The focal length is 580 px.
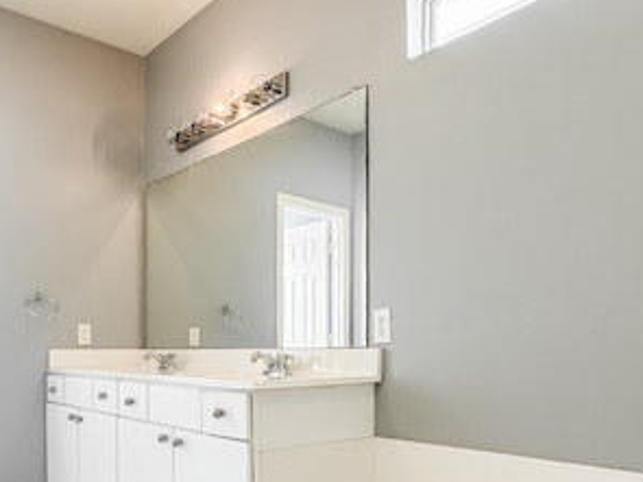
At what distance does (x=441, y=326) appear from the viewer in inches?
71.1

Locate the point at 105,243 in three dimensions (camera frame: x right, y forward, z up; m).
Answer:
(-1.18, 3.18, -0.03)

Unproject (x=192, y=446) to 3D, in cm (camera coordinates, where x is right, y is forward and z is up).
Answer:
(-44, 184, -69)

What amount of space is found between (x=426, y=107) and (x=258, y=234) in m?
0.94

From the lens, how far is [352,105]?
220 centimetres

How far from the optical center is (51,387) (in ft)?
9.29

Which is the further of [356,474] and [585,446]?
[356,474]

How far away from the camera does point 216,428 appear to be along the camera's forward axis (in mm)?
1751

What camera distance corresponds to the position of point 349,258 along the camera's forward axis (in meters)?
2.11

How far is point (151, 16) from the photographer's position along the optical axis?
315cm

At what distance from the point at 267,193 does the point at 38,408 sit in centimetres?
163

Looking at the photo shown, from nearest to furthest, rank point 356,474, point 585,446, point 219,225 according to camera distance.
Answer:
point 585,446
point 356,474
point 219,225

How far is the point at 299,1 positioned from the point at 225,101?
0.55 metres

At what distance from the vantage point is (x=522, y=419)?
61.7 inches

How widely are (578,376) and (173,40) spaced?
2712mm

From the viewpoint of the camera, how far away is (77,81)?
3.26m

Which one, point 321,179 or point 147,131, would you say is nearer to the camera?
point 321,179

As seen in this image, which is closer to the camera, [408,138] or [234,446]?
[234,446]

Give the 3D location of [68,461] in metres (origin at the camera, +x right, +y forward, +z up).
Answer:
(-1.22, 2.60, -1.06)

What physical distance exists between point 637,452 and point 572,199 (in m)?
0.66

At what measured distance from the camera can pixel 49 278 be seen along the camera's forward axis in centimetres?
296

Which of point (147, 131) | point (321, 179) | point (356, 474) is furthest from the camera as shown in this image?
point (147, 131)

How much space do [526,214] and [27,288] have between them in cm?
240
